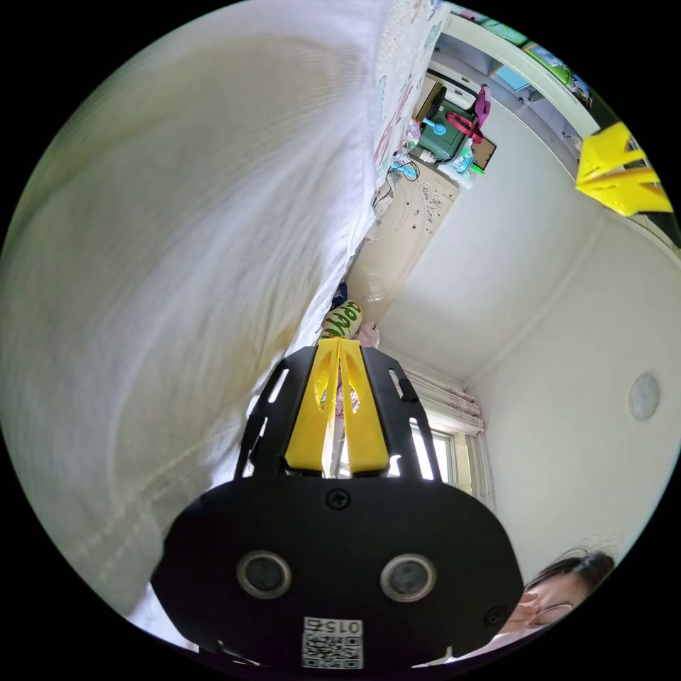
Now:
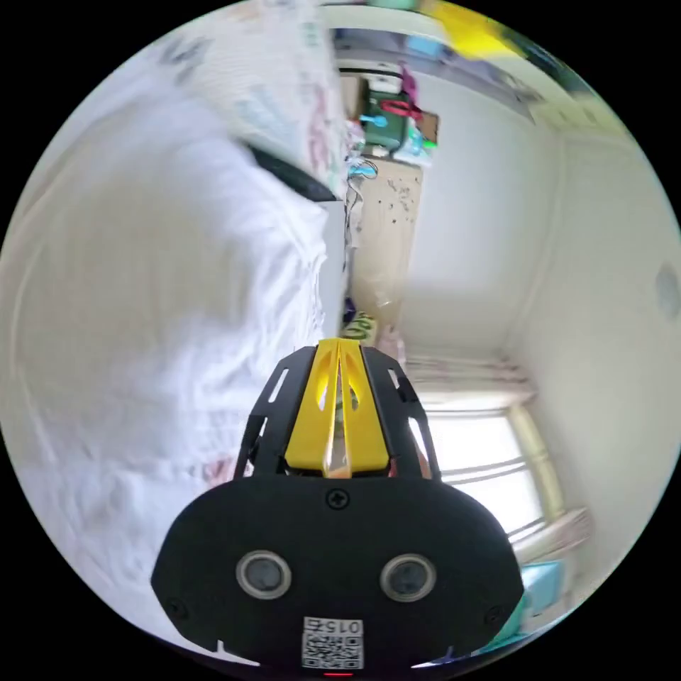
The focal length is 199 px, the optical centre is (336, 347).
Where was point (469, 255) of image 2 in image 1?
[470, 284]
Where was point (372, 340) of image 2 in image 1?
[353, 331]
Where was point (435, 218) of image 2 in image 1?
[453, 240]
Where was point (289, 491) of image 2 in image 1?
on the gripper
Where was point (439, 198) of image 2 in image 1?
[464, 223]
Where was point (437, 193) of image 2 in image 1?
[464, 217]
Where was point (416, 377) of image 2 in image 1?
hidden
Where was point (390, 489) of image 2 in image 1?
on the gripper
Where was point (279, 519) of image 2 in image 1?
on the gripper
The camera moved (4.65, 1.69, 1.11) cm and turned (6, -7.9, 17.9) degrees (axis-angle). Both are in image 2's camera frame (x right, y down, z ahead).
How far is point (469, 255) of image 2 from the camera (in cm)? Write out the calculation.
Match in image 1: (470, 284)
Lens distortion: too large to triangulate
Estimated depth ≈ 175.3 cm
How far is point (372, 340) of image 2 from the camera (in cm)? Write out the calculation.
Match in image 1: (353, 331)
Lens distortion: small
With the camera's turn undone = (353, 331) rotated by (-6, 7.9, -17.9) degrees = (378, 343)
Parallax in x = 378 - 372 = 6 px, too small to triangulate
Estimated depth ≈ 174.1 cm
